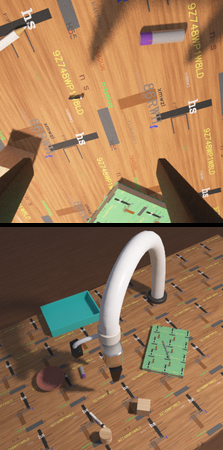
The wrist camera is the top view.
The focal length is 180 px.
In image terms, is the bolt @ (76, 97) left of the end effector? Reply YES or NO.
YES

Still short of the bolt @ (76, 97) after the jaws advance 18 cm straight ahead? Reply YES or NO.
NO

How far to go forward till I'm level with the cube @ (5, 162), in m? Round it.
Roughly 0.07 m.

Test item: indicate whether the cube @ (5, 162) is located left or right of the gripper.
Hmm, left.

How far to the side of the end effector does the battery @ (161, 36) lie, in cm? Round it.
About 7 cm right, I think.

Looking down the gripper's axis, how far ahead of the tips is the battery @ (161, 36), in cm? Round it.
Still 10 cm.

